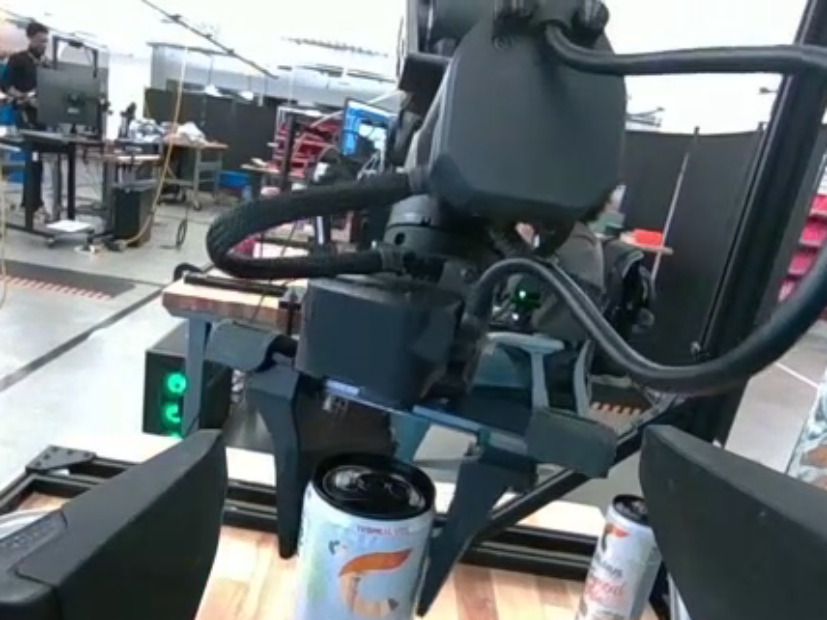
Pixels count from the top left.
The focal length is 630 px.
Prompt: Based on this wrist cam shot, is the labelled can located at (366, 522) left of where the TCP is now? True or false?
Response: true

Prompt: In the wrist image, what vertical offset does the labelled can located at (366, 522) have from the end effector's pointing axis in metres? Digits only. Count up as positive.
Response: -0.094

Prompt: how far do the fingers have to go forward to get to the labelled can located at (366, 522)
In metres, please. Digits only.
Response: 0.116

